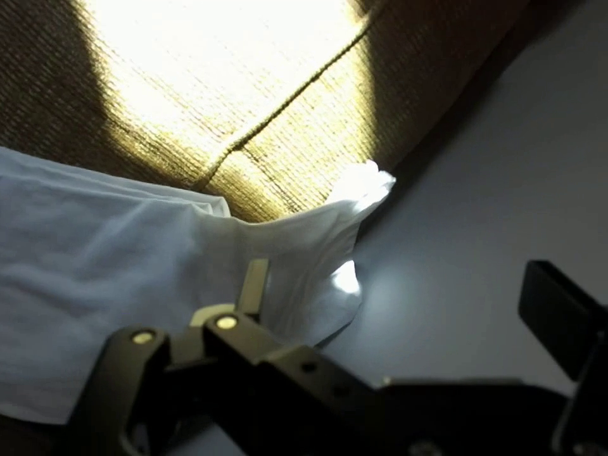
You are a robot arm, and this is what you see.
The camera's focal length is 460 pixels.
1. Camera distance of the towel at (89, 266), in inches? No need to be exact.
11
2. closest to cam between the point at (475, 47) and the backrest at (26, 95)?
backrest at (26, 95)
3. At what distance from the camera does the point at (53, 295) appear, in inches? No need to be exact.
12
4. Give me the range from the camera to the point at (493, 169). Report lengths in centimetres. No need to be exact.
39
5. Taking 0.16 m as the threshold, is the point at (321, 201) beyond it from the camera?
Yep.
